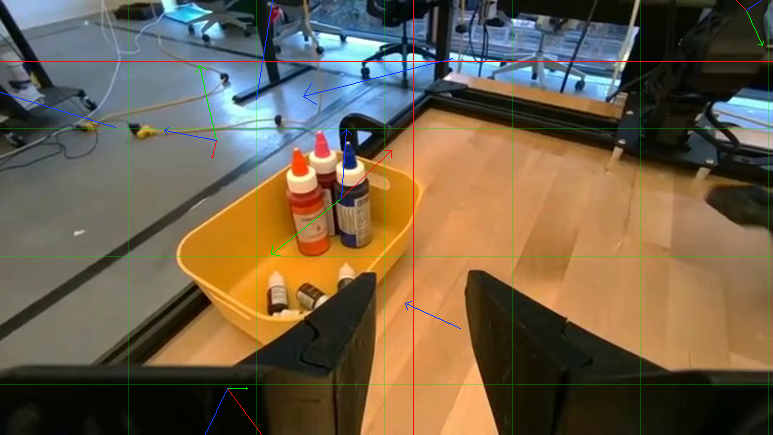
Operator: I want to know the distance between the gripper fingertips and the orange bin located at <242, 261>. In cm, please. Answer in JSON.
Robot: {"value_cm": 32.0}
